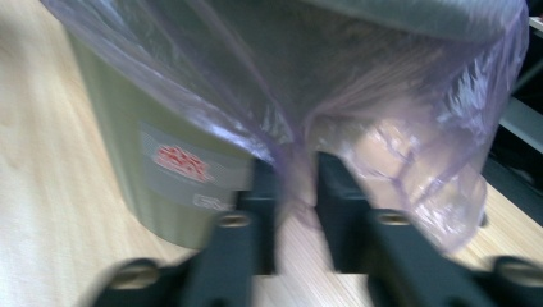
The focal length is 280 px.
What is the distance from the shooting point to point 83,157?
226mm

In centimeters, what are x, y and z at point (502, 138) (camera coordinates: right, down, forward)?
(146.4, -9.2, 174.5)

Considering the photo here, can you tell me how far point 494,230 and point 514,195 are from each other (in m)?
1.674

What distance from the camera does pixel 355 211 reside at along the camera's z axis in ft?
0.244

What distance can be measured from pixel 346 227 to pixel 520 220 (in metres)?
0.407

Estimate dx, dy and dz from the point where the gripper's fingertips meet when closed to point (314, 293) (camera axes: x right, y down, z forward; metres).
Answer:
(0.024, 0.100, 0.098)

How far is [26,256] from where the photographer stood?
0.561 ft

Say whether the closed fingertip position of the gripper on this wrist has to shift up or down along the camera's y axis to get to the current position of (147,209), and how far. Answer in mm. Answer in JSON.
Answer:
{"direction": "down", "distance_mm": 29}

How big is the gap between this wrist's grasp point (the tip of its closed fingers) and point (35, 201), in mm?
193

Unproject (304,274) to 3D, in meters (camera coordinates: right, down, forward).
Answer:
(0.026, 0.095, 0.218)

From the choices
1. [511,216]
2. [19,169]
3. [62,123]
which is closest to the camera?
[19,169]

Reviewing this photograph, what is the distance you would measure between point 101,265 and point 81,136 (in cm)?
11.8

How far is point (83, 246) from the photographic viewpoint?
184 mm

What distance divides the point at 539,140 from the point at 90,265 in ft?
6.565

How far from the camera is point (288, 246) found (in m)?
0.231

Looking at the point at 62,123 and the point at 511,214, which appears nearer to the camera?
the point at 62,123

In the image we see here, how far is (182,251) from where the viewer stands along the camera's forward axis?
201 millimetres

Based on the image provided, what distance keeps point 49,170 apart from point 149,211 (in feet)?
0.324

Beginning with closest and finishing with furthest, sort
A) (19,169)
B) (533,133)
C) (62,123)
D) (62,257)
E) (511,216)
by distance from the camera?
(62,257) → (19,169) → (62,123) → (511,216) → (533,133)

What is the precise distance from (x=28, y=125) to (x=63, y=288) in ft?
0.476

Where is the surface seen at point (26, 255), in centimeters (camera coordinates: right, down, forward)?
(-15.2, 6.3, 17.1)

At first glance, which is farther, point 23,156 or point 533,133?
point 533,133

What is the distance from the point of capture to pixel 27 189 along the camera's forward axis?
0.197 metres

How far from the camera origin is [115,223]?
0.200 meters

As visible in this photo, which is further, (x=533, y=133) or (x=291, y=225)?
(x=533, y=133)

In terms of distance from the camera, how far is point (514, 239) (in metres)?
0.321

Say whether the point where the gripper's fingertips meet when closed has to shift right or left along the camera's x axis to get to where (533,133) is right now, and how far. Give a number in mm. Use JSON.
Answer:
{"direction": "right", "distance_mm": 1388}
